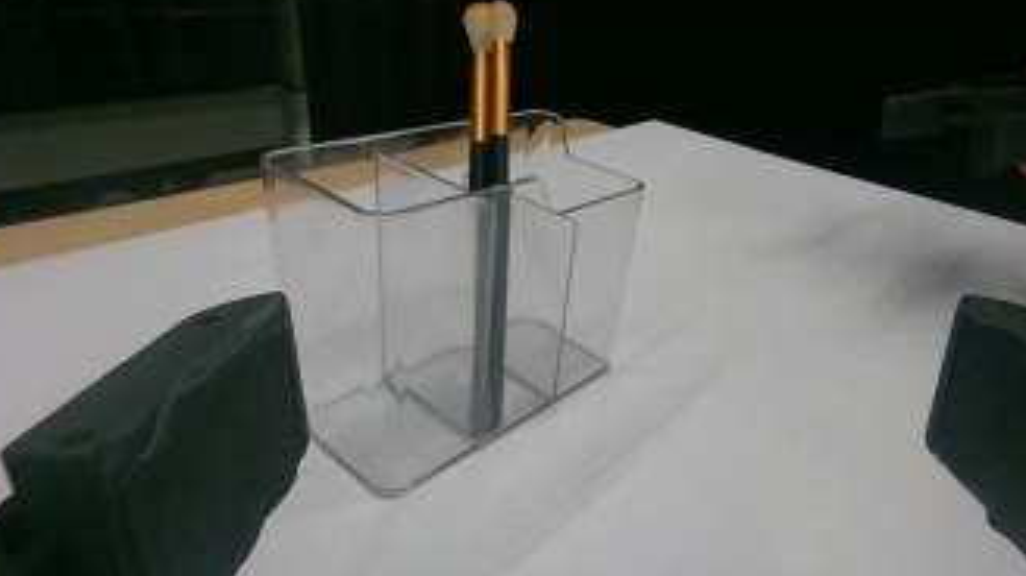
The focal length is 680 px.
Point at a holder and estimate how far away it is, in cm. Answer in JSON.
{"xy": [452, 283], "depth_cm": 20.4}
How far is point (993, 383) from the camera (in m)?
0.083
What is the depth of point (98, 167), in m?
1.495
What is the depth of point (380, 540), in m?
0.213
